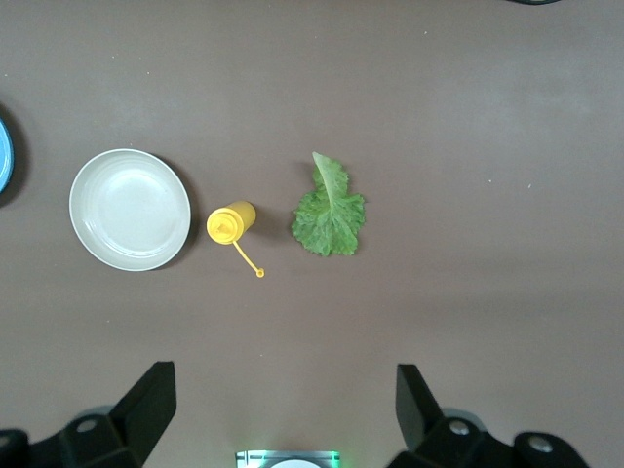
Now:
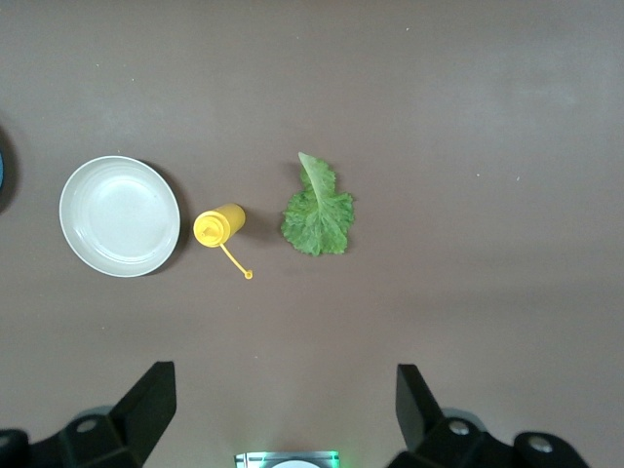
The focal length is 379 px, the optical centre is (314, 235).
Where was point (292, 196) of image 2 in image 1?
[304, 195]
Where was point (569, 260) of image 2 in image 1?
[577, 269]
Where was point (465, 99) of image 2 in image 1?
[480, 105]
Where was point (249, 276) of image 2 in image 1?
[260, 274]
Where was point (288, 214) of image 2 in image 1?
[299, 214]
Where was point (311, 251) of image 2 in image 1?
[321, 251]
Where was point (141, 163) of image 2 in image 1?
[154, 157]
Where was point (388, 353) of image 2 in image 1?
[391, 354]
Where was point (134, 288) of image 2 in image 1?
[141, 282]
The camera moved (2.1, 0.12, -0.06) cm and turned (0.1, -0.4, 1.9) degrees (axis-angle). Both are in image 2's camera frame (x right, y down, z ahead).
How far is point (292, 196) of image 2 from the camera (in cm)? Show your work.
Same point in image 1: (304, 195)
Lens distortion: small
Corrected for the turn = (304, 195) rotated by (-0.1, 0.4, -1.9) degrees = (305, 196)
Parallax in x = 305 − 292 = 13 px
Pixels from centre = 305 − 314 = -9 px
Depth = (focal length × move right − pixels from centre × move ahead) / parallax = (379 × 2.1 − (-9) × (-0.06)) / 13 = (795.9 − 0.54) / 13 = 795.36 / 13 = 61.2 cm
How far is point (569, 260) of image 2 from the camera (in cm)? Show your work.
Same point in image 1: (577, 269)
Lens distortion: small
Corrected for the turn = (577, 269) rotated by (-0.1, 0.4, -1.9) degrees = (582, 261)
Parallax in x = 582 − 569 = 13 px
Pixels from centre = 582 − 314 = 268 px
Depth = (focal length × move right − pixels from centre × move ahead) / parallax = (379 × 2.1 − 268 × (-0.06)) / 13 = (795.9 − (-16.08)) / 13 = 811.98 / 13 = 62.5 cm
